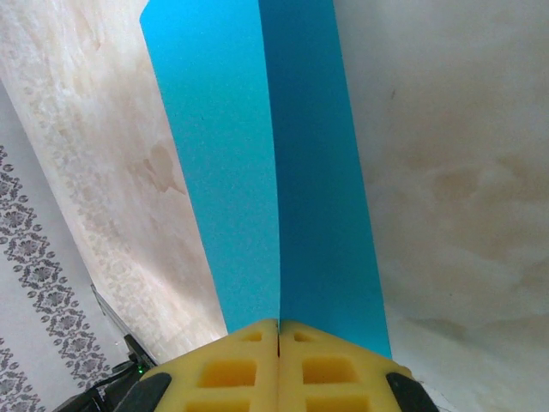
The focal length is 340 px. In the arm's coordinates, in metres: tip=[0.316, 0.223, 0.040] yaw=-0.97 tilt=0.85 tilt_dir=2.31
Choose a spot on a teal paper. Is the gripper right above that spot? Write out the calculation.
Teal paper: at (285, 222)
Spot straight below the gripper: (343, 285)
Error right in the image ~ -0.007 m
Error up in the image ~ 0.031 m
Image right, in the arm's axes = (cos(yaw), sin(yaw)) = (cos(-0.97), sin(-0.97)) = (0.565, -0.825)
Image up, in the arm's axes = (-sin(yaw), cos(yaw)) = (0.825, 0.565)
Move = error right * image right + error up * image up = -0.007 * (0.565, -0.825) + 0.031 * (0.825, 0.565) = (0.022, 0.023) m
Target = tip + move = (0.316, 0.223) + (0.022, 0.023) = (0.338, 0.246) m
Length of the move = sqrt(0.022**2 + 0.023**2) = 0.032 m
Lined up (within 0.02 m)? 0.032 >= 0.02, so no
